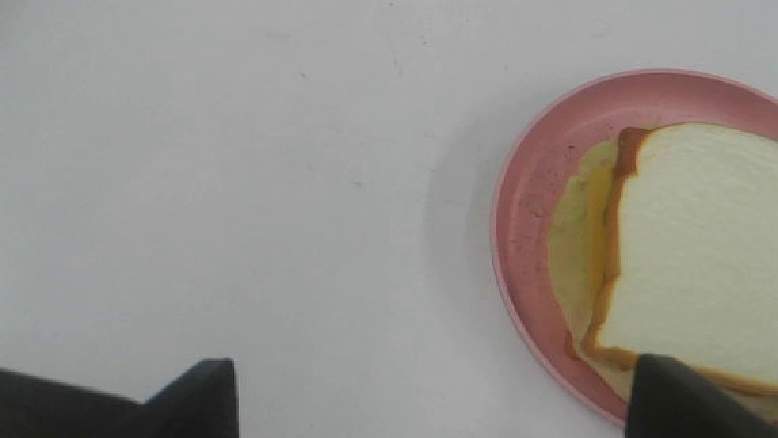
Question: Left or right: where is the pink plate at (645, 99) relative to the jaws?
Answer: right

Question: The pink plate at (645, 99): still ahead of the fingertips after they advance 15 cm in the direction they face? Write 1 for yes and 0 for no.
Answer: 1

